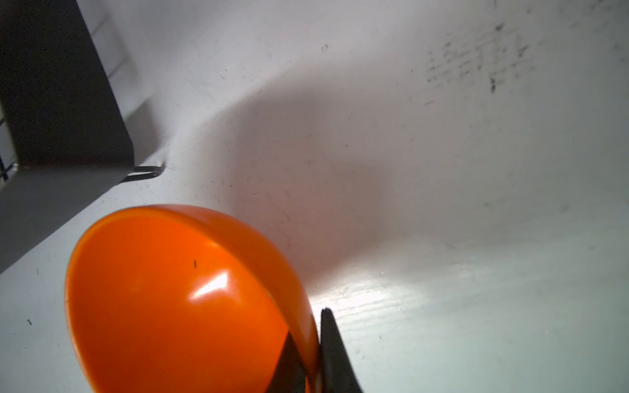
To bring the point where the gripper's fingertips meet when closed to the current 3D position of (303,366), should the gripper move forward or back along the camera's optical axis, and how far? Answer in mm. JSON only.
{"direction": "back", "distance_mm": 28}

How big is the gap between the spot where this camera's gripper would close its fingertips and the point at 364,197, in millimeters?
67

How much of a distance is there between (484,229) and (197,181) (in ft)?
0.600

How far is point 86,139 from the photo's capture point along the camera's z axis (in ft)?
0.409

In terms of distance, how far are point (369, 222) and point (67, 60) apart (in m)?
0.197

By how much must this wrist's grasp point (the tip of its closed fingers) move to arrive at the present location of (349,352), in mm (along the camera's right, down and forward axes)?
(25, 46, 48)

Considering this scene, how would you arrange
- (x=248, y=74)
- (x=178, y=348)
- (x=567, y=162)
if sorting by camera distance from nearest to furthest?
(x=567, y=162) < (x=178, y=348) < (x=248, y=74)

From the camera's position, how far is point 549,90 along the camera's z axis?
10.0cm

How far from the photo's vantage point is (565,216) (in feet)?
0.338

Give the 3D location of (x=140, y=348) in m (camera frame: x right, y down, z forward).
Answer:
(-0.089, 0.075, 0.113)

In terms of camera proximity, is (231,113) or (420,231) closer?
(420,231)

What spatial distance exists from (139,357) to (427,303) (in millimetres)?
155

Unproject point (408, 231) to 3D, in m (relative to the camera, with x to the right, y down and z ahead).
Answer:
(0.053, 0.020, 0.124)

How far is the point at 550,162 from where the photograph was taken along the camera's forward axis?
0.103 metres

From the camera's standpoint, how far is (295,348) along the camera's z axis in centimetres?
7.0

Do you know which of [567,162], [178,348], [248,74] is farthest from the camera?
[248,74]

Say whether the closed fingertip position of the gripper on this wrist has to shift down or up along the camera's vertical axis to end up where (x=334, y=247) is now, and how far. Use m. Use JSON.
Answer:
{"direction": "up", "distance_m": 0.019}

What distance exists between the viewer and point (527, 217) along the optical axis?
10.7 cm

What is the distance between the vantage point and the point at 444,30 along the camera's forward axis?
110 mm

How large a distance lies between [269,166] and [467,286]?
0.428ft

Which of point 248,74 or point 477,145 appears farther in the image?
point 248,74

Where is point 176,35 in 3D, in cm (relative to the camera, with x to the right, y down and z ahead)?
(-9.7, -10.5, 15.7)

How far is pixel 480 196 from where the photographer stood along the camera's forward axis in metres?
0.112

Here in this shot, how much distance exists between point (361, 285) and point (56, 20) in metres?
0.234

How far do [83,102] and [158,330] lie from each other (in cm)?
13.0

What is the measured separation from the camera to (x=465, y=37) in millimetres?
108

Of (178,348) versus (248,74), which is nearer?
(178,348)
